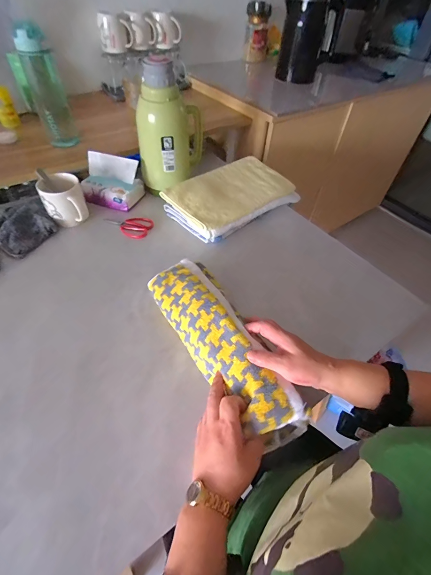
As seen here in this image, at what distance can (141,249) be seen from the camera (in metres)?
0.655

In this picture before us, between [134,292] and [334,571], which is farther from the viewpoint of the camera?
[134,292]

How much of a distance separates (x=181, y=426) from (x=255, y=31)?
1410mm

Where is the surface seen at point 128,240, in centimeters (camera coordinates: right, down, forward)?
(-20.0, -10.7, 66.8)

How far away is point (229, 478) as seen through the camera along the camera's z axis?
0.322m

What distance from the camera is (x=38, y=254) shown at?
0.623 meters

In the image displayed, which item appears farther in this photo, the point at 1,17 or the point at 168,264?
the point at 1,17

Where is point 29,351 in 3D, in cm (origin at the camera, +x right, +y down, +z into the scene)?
(-31.6, 10.8, 49.5)

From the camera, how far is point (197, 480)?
326 mm

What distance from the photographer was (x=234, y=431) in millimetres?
348

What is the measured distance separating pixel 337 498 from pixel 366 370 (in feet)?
0.608

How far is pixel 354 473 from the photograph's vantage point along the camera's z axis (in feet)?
0.743

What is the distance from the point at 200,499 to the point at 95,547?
0.146 meters

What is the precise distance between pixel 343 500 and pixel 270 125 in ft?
3.106

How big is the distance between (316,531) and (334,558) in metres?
0.022

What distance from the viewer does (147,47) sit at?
96.9 centimetres

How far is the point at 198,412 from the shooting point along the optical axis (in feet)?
1.450

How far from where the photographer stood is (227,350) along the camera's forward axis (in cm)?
41.3

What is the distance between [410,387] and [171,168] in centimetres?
65.9

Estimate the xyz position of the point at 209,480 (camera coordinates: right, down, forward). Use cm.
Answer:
(-0.7, 21.5, 32.5)

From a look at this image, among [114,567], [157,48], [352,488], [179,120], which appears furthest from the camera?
[157,48]

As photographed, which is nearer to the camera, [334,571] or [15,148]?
[334,571]

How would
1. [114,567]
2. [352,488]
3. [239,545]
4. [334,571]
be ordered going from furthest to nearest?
[239,545]
[114,567]
[352,488]
[334,571]
